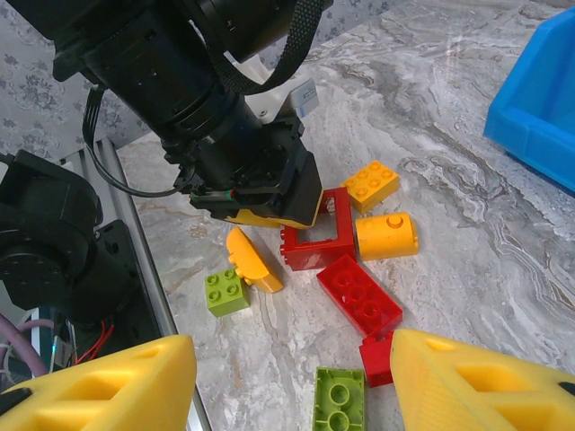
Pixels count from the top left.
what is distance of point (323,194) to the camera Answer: 320 mm
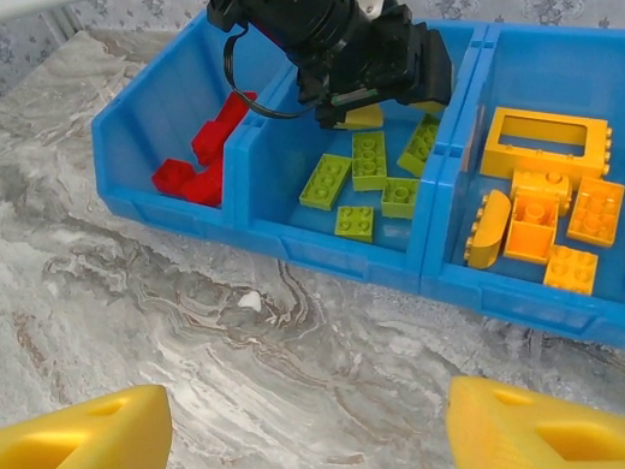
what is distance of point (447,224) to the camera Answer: 315 mm
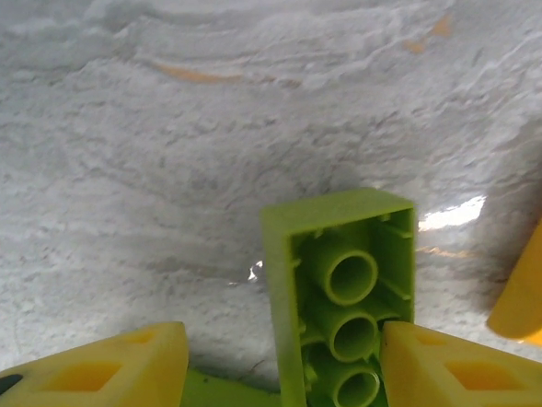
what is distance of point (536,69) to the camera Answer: 87 mm
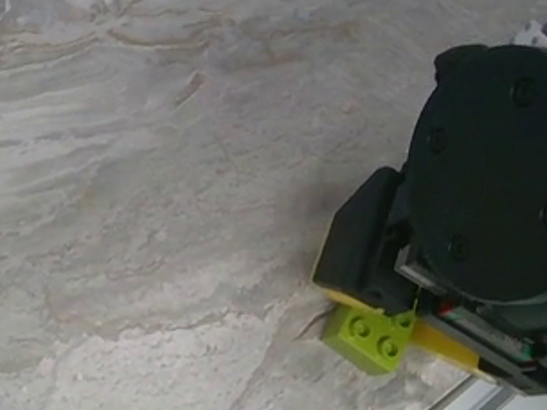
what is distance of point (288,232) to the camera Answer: 352 mm
